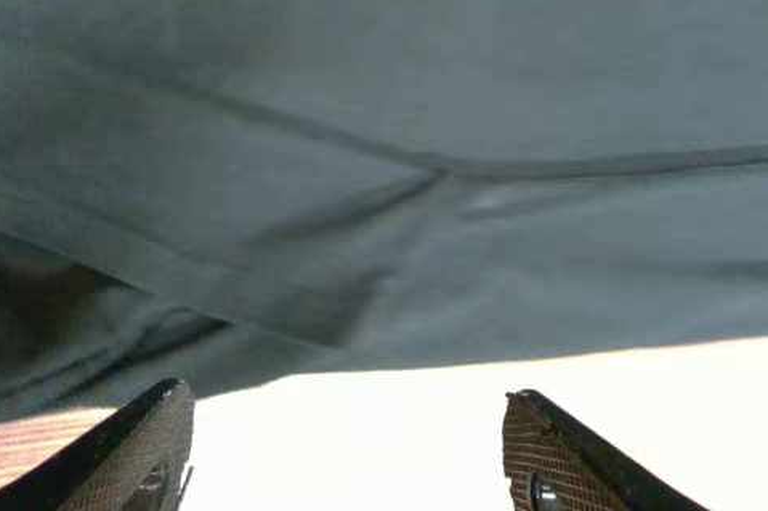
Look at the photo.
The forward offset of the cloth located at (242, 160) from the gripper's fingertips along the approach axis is 109mm.
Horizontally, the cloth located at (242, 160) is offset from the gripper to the left.
